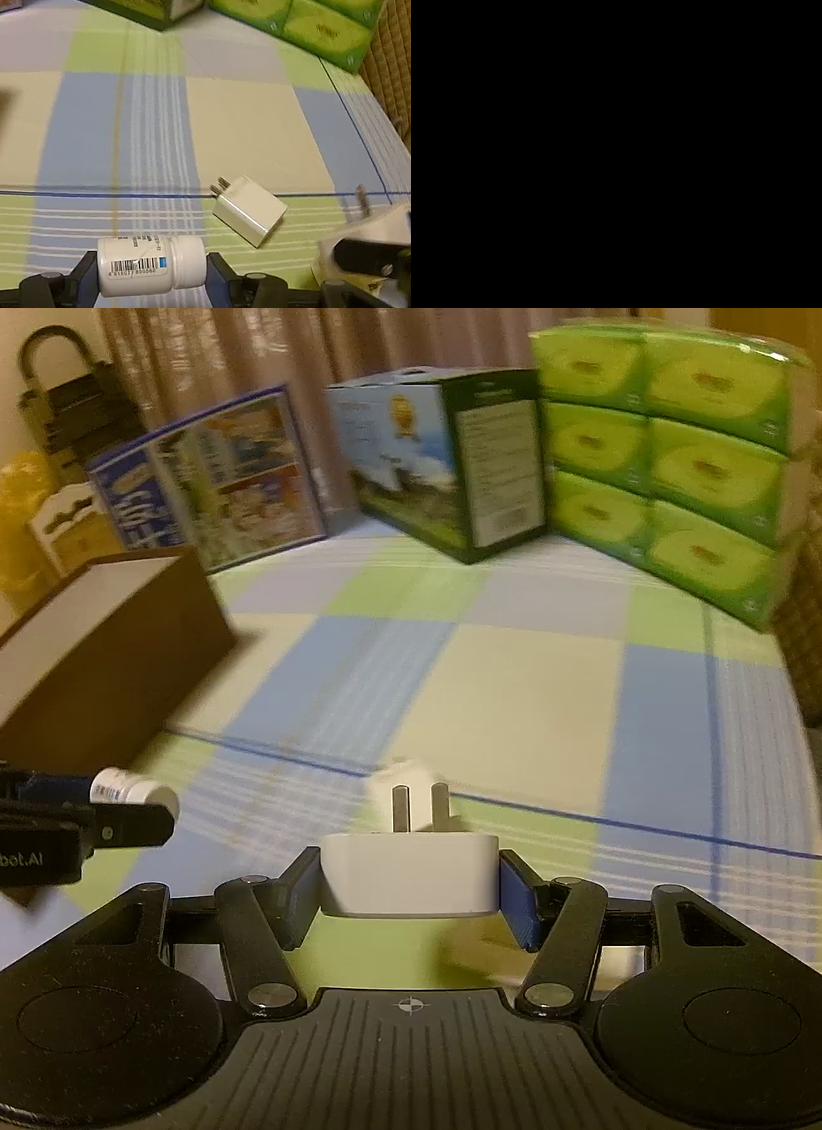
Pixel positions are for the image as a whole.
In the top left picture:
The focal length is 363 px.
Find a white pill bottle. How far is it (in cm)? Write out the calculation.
Position in the image: (150, 266)
Endpoints: (150, 236), (154, 294)
Span in the image = sqrt((154 - 150)^2 + (294 - 236)^2) = 58 px
True span: about 2.4 cm
Depth = focal length * true span / span in the image = 363 * 2.4 / 58 = 15.0 cm
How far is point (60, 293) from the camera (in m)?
0.105
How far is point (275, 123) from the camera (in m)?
0.394
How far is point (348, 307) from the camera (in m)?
0.080
